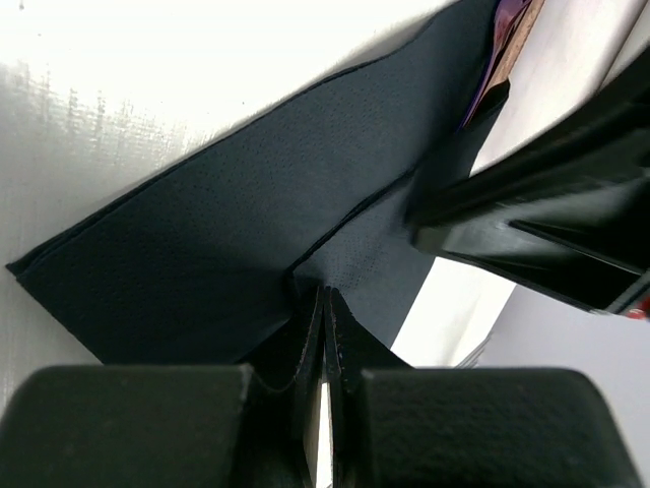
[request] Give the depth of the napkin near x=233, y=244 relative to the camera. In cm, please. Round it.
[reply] 11 cm
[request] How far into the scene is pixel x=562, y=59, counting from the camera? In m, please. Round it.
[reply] 0.25 m
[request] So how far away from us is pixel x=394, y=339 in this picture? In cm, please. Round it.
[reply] 25 cm
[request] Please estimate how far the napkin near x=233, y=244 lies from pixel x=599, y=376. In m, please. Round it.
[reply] 0.81 m
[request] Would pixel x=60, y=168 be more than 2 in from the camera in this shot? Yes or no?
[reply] Yes
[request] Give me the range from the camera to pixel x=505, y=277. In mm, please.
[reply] 159 mm
